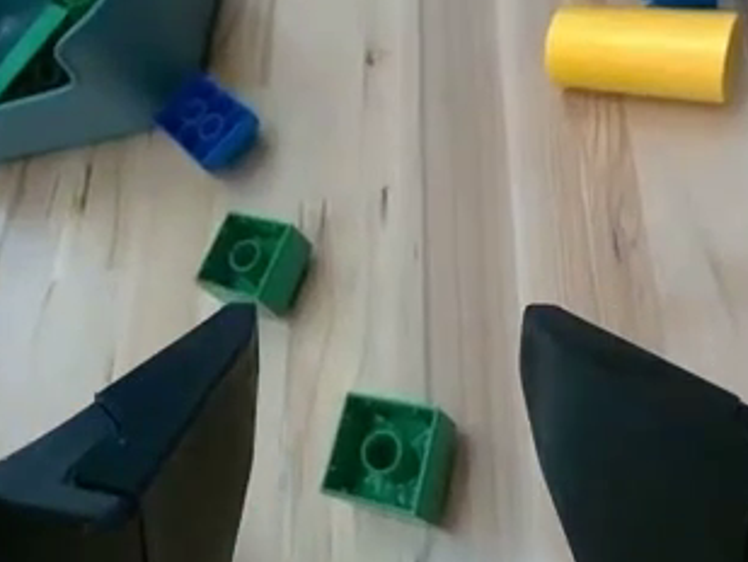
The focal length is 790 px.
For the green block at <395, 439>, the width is 36 mm.
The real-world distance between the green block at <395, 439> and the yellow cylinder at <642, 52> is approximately 153 mm.
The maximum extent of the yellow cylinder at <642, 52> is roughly 61 mm.
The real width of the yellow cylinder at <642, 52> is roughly 29 mm.
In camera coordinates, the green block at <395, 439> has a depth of 240 mm.
